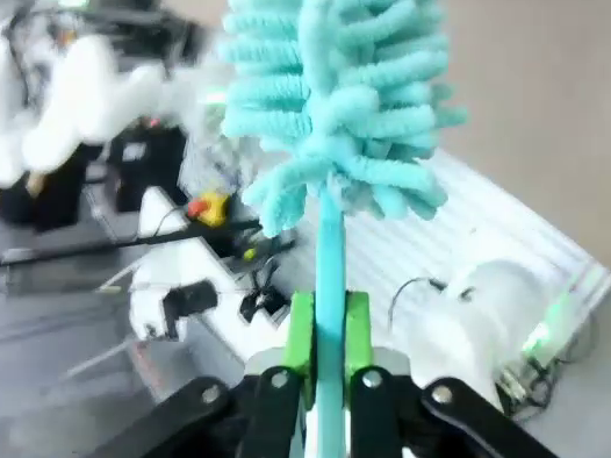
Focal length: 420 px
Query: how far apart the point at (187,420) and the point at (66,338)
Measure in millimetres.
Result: 3570
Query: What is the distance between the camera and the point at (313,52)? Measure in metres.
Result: 0.110
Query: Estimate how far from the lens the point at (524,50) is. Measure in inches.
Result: 15.9
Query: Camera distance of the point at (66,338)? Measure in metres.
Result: 2.979
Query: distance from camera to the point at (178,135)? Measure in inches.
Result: 88.9
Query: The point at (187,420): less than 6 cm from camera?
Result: nope
